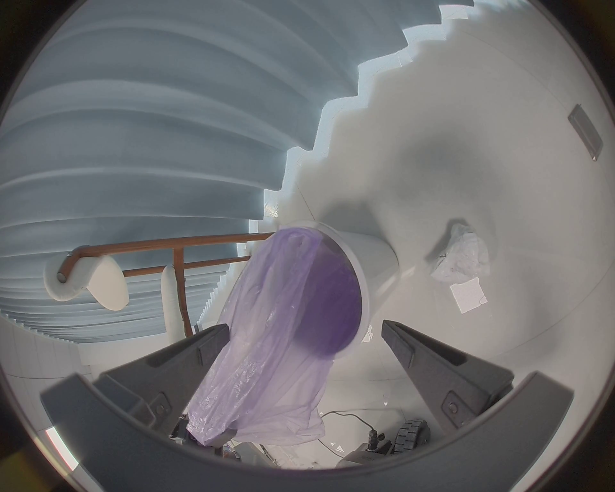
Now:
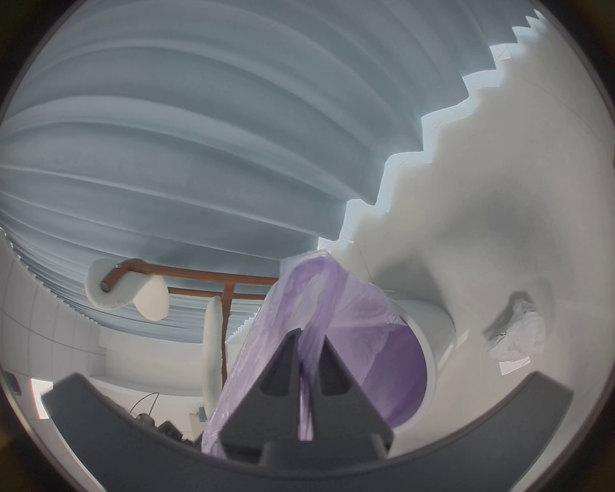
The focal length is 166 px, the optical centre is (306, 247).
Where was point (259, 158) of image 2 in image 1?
[192, 115]
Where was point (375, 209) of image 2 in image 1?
[313, 154]
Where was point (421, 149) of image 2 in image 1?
[355, 94]
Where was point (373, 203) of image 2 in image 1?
[310, 148]
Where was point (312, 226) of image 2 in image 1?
[254, 178]
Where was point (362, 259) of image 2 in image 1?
[307, 205]
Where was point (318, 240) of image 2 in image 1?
[263, 192]
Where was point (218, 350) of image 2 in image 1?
[179, 311]
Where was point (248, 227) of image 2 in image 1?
[190, 189]
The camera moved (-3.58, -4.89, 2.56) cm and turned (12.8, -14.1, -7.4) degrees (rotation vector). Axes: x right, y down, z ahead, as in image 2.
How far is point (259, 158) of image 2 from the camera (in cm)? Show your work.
Match in image 1: (192, 115)
Lens distortion: too large to triangulate
Estimated depth ~ 40.5 cm
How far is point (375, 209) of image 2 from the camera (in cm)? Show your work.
Match in image 1: (313, 154)
Lens distortion: too large to triangulate
Estimated depth ~ 52.8 cm
